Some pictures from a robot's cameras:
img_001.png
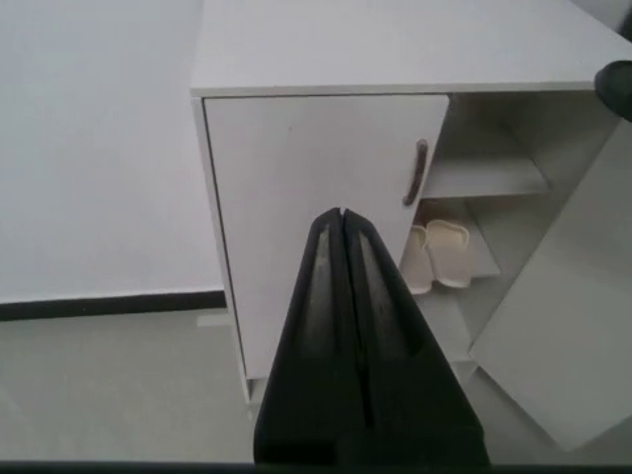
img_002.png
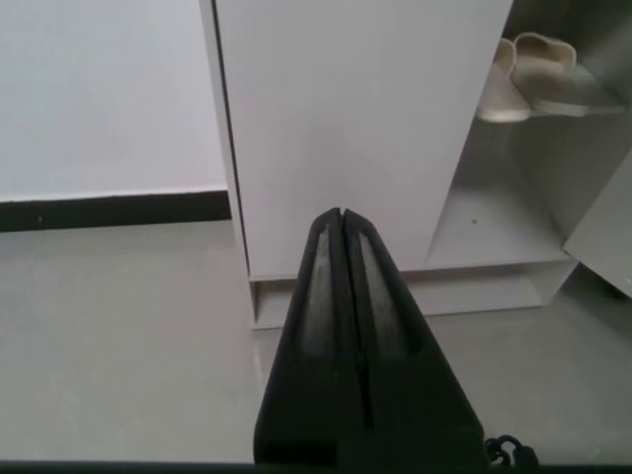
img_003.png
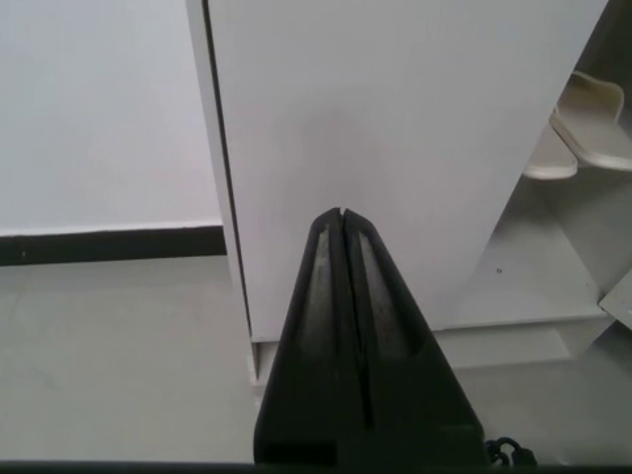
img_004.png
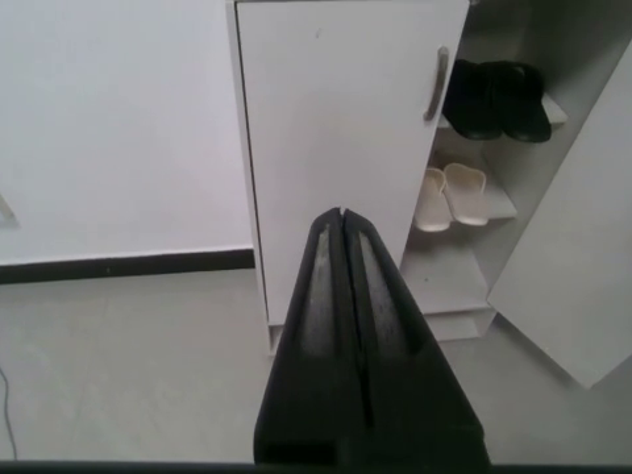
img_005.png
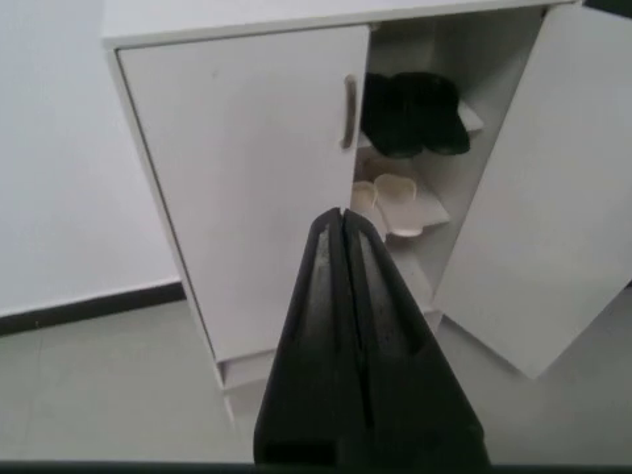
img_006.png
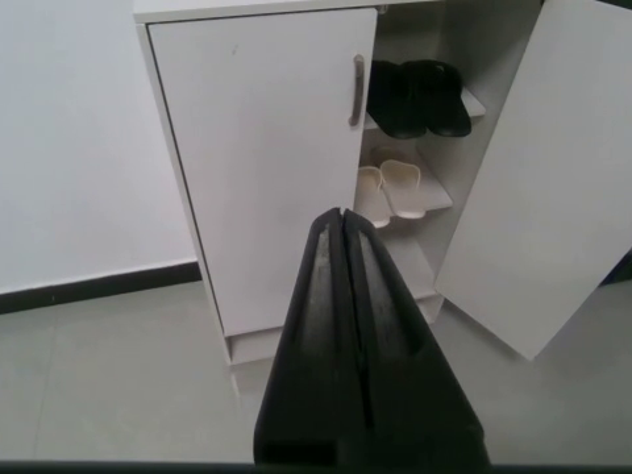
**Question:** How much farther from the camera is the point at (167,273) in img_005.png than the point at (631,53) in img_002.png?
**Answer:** 0.459 m

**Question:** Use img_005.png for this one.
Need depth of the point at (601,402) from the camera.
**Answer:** About 0.969 m

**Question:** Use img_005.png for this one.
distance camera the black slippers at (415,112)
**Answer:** About 0.646 m

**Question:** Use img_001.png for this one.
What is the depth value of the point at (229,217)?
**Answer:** About 0.491 m

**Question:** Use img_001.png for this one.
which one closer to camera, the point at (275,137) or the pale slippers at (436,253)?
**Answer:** The point at (275,137)

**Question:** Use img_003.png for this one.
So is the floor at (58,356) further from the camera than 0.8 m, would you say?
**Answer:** No

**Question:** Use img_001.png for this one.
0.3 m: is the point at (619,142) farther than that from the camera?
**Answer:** Yes

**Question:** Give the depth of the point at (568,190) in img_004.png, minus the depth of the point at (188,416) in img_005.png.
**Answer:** -0.227 m

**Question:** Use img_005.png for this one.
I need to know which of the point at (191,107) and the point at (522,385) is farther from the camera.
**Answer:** The point at (522,385)

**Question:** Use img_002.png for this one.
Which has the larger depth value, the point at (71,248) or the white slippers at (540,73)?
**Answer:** The point at (71,248)

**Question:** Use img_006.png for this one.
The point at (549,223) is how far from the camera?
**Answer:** About 0.663 m

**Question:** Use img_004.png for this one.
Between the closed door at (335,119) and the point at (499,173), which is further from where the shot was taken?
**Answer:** The point at (499,173)

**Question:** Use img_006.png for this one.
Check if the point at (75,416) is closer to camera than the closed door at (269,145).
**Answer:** No

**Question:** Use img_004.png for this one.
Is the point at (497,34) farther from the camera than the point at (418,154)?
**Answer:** Yes

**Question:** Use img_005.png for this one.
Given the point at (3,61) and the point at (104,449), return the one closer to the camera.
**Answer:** The point at (3,61)

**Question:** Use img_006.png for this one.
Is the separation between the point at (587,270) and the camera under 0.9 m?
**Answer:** Yes

